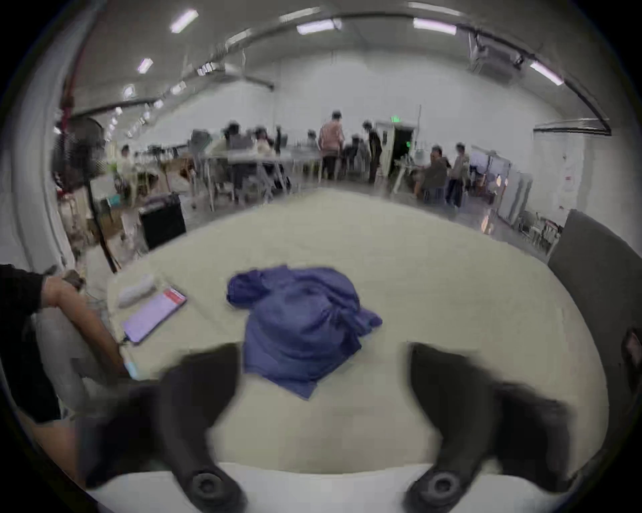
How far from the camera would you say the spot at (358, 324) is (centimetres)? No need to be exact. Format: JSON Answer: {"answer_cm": 29}
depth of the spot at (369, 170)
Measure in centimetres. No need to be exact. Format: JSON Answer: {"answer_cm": 461}
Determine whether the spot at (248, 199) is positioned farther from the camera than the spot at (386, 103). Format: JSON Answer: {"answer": false}
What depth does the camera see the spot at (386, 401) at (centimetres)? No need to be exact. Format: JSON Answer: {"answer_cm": 23}
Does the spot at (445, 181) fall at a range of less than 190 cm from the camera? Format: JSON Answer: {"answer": false}
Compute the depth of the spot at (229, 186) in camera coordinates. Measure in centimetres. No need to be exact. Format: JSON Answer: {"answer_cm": 226}
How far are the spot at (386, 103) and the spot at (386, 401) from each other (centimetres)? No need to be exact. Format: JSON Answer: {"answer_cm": 763}
